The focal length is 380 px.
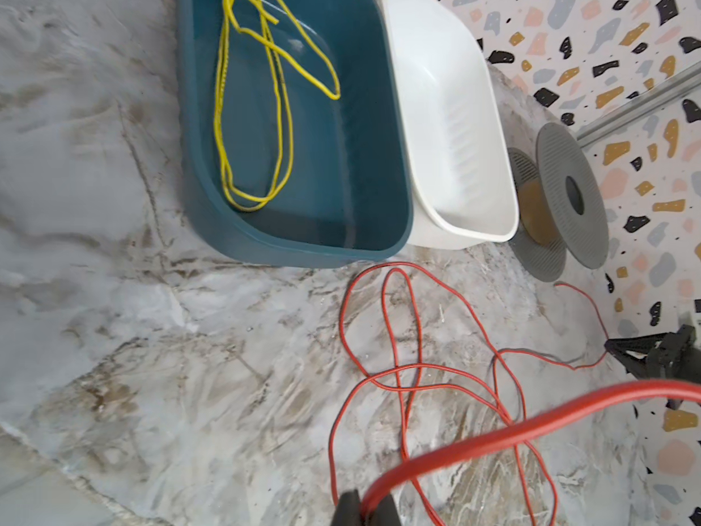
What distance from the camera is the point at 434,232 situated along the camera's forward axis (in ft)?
1.10

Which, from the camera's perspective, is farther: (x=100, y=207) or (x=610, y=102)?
(x=610, y=102)

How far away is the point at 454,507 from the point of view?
32.5 centimetres

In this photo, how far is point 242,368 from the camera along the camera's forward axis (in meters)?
0.25

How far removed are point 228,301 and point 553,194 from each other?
0.41 metres

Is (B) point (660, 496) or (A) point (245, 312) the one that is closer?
(A) point (245, 312)

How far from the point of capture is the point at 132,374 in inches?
8.55

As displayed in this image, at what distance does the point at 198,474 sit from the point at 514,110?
647 millimetres

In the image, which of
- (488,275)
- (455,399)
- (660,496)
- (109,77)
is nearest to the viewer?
(109,77)

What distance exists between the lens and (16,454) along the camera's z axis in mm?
181

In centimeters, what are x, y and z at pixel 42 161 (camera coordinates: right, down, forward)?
(-16.8, -5.0, 22.5)

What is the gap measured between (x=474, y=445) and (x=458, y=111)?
454 mm

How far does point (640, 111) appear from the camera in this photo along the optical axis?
2.437 ft

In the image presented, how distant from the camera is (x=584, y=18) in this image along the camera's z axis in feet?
1.94

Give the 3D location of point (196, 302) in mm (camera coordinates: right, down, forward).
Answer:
(-98, 25, 249)

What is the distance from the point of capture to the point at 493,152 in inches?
17.05

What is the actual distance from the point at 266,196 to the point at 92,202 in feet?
0.33

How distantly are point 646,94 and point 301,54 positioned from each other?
28.40 inches

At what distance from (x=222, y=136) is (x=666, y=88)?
82.6 centimetres

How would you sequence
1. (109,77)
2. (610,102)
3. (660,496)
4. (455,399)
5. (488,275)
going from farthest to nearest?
(610,102) > (660,496) > (488,275) > (455,399) > (109,77)

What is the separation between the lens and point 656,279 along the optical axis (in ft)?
2.27

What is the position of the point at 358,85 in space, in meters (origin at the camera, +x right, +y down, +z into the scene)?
(0.008, -0.144, 0.352)

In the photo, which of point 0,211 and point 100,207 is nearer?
point 0,211
